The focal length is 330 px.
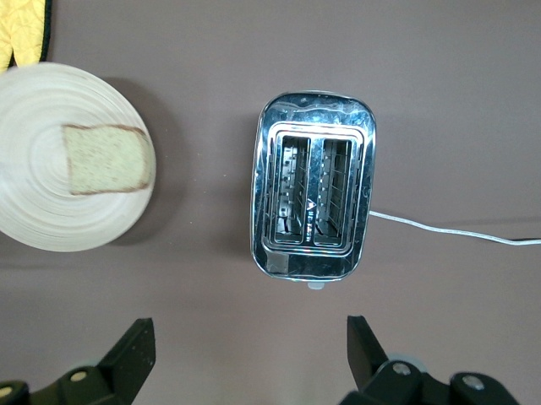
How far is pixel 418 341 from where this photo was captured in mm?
649

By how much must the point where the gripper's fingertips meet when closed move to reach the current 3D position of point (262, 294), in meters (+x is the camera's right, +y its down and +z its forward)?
(-0.009, 0.117, 0.472)

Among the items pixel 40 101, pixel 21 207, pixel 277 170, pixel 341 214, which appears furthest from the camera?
pixel 21 207

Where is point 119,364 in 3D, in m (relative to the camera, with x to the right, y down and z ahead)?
(-0.054, 0.057, 0.115)

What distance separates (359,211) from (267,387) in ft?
1.50

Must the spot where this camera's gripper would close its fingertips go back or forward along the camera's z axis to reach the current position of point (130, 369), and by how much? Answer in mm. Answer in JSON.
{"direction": "back", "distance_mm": 39}

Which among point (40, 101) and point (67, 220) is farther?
point (67, 220)

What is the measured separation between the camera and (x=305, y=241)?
1.431 feet

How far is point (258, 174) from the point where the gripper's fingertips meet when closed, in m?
0.27

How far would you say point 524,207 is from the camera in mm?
603

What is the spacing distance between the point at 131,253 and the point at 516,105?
75.3 centimetres

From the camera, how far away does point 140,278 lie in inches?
24.87

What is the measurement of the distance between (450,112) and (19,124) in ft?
2.45

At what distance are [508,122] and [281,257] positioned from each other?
1.591ft

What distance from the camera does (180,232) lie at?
617 millimetres

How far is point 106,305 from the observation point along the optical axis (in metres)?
0.64

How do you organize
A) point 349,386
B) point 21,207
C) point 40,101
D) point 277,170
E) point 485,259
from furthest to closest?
1. point 349,386
2. point 485,259
3. point 21,207
4. point 40,101
5. point 277,170

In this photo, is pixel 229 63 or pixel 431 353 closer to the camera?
pixel 229 63

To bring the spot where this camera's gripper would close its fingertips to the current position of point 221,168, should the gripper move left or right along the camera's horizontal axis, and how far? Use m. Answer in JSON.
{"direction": "left", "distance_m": 0.083}

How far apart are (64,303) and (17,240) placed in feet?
0.49

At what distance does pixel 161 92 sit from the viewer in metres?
0.58

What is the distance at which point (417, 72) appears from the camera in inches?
22.32

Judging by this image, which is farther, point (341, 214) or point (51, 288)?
point (51, 288)

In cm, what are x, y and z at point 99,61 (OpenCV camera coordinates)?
(-30.5, -25.2, 57.0)

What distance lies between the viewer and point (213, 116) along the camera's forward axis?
58.3 cm

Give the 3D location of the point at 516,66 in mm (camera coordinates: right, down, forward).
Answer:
(425, -240, 564)

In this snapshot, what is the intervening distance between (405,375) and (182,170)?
0.55 m
